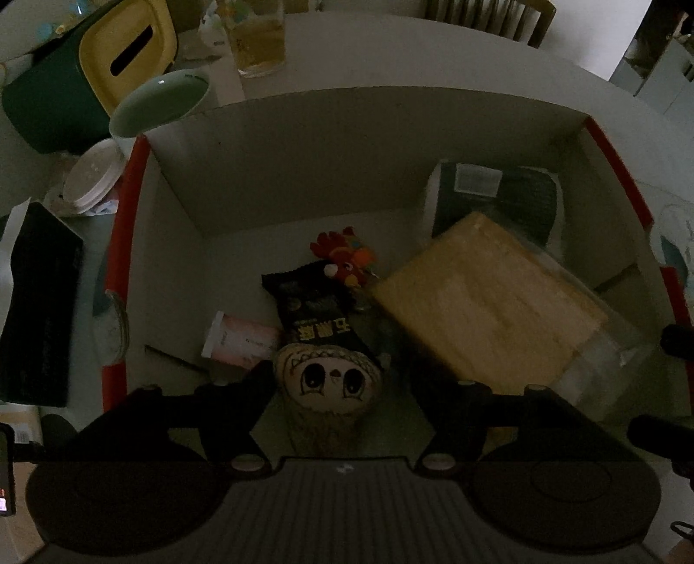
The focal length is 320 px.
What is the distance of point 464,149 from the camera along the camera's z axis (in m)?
0.179

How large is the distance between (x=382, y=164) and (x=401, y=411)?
0.480 feet

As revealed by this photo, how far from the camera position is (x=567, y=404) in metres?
0.076

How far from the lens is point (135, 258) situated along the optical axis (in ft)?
0.371

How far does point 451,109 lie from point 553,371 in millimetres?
141

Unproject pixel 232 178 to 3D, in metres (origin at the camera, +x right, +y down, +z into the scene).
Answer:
(-0.063, -0.063, 0.171)

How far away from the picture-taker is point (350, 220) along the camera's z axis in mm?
226

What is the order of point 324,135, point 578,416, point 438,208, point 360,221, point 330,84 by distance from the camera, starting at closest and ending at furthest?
point 578,416 → point 324,135 → point 438,208 → point 360,221 → point 330,84

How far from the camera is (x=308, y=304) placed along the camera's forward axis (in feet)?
0.582

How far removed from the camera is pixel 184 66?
1.003 feet

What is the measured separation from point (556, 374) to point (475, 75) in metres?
0.373

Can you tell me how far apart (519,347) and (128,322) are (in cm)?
16.0

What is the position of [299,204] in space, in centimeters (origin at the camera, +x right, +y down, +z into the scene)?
(-2.8, -5.5, 20.7)

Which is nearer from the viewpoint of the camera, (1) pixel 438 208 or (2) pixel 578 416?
(2) pixel 578 416

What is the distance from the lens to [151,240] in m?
0.130

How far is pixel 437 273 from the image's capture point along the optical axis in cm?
15.9

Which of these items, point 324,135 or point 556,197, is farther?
point 556,197

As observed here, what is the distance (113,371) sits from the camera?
3.49 inches

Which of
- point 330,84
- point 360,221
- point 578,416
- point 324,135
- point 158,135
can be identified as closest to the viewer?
point 578,416

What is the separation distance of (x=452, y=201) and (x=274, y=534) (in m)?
0.181

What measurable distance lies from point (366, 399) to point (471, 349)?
0.175 feet

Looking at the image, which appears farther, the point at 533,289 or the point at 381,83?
the point at 381,83

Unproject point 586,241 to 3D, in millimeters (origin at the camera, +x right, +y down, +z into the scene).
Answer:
(171, -33, 180)
